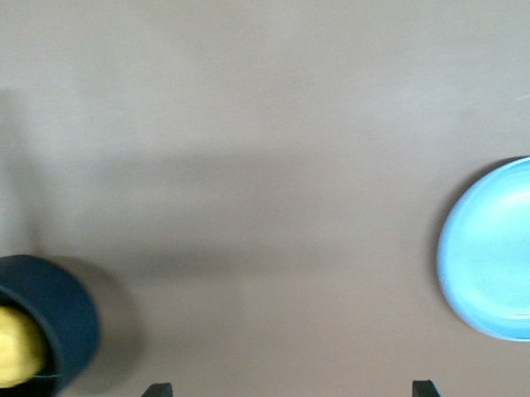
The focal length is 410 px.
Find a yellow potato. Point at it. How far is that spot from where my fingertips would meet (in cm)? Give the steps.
Where the fingertips would meet: pixel (293, 388), depth: about 16.4 cm
Yellow potato: pixel (14, 343), depth: about 42.2 cm
Ahead = object depth - fingertip depth = 42.2 - 16.4 = 25.8 cm
Right of the fingertips: about -31.1 cm
Down from the fingertips: about 4.8 cm
Total distance = sqrt(ahead^2 + right^2 + down^2) = sqrt(25.8^2 + (-31.1)^2 + 4.8^2) = 40.7 cm
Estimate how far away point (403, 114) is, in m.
0.398
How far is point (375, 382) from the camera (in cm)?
47.2
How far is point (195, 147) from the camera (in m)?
0.411
